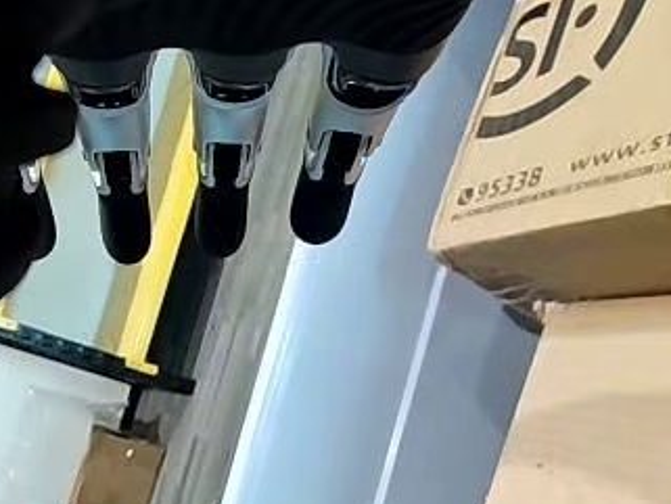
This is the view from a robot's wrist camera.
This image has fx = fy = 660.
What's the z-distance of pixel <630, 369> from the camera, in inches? It's 11.6 inches away.
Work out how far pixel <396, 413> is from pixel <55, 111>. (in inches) Estimated: 12.5 inches.
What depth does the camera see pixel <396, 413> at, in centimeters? The depth is 36.1 centimeters.
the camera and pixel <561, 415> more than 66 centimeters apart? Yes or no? No.
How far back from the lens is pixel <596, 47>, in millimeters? 332 millimeters.
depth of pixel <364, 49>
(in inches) 4.0 inches from the camera.
